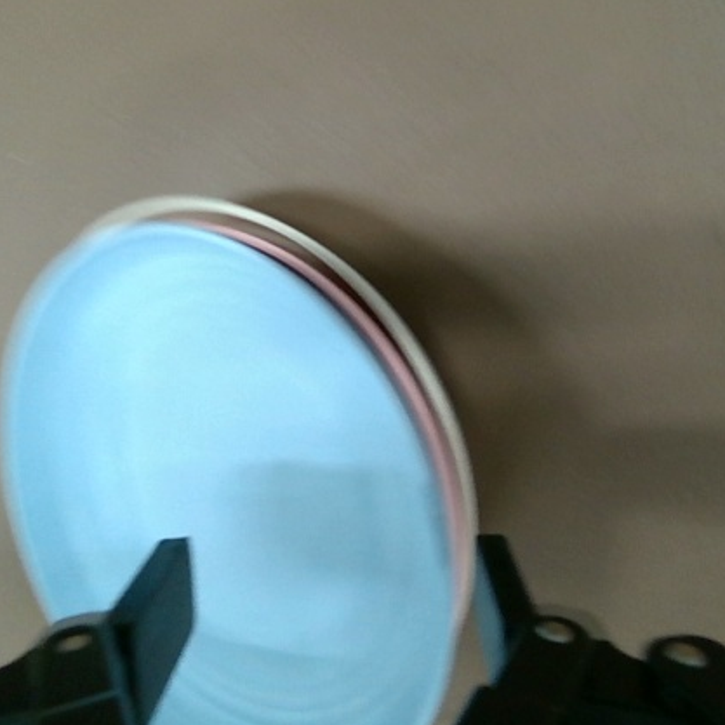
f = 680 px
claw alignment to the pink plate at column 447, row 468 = Right: 31mm, up: 15mm
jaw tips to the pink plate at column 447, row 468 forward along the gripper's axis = 26mm
